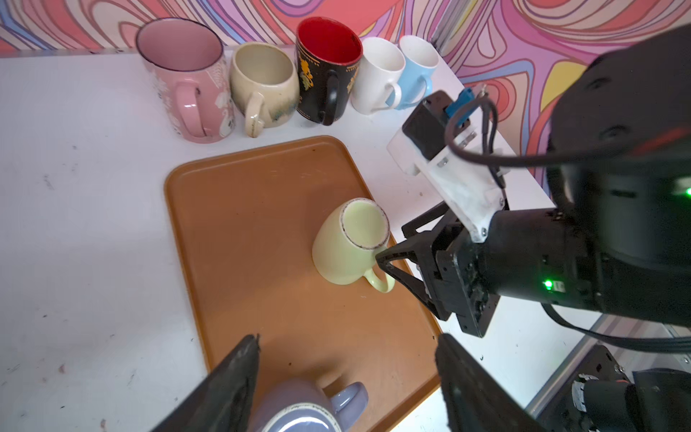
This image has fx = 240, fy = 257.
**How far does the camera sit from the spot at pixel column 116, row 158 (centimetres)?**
About 31.7 cm

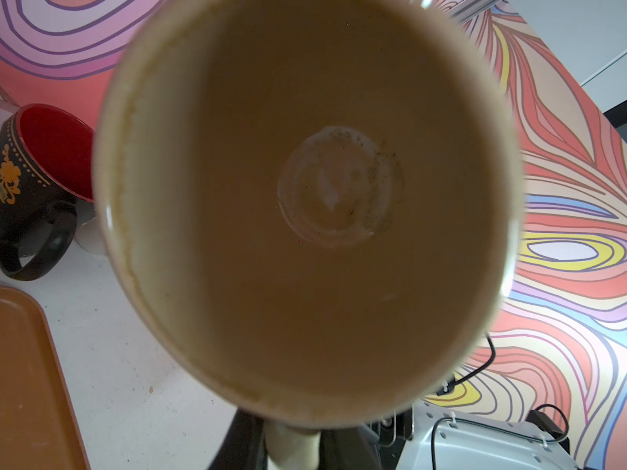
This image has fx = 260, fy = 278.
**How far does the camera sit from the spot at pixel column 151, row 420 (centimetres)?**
About 31.0 cm

